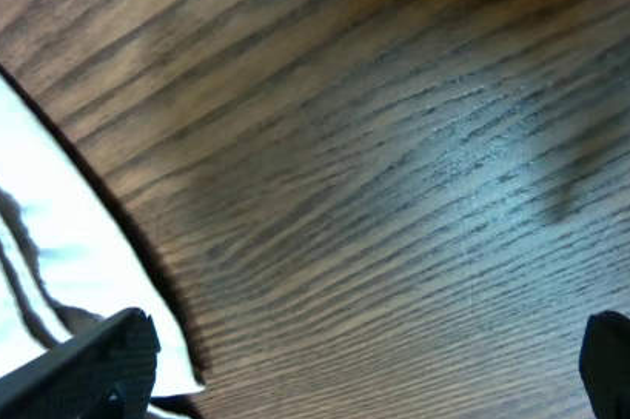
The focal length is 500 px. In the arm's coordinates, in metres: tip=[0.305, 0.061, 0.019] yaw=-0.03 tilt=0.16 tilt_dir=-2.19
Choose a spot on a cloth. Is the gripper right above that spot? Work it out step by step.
Cloth: at (11, 265)
Going straight down, the gripper lands at: (379, 235)
Gap right in the image ≈ -0.104 m
Gap up in the image ≈ -0.022 m
Image right, in the arm's axes = (cos(yaw), sin(yaw)) = (cos(-0.03), sin(-0.03)) = (1.000, -0.030)
Image up, in the arm's axes = (-sin(yaw), cos(yaw)) = (0.030, 1.000)
Move = gap right × image right + gap up × image up = -0.104 × (1.000, -0.030) + (-0.022) × (0.030, 1.000) = (-0.105, -0.019) m
Goal = tip + move = (0.305, 0.061) + (-0.105, -0.019) = (0.200, 0.042) m
Distance to move = √((-0.105)² + (-0.019)²) = 0.107 m
Lined up (within 0.02 m)? 0.107 ≥ 0.02, so no
